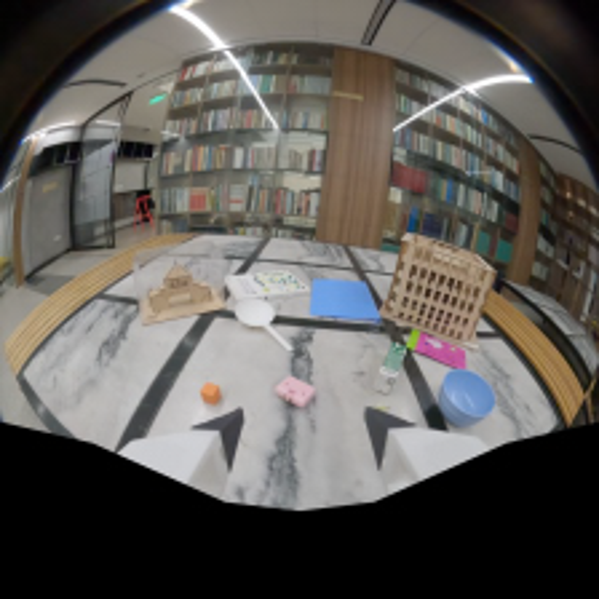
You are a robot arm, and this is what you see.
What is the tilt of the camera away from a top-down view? Around 64°
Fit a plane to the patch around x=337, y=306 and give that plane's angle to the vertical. Around 89°
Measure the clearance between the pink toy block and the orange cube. Around 106 millimeters
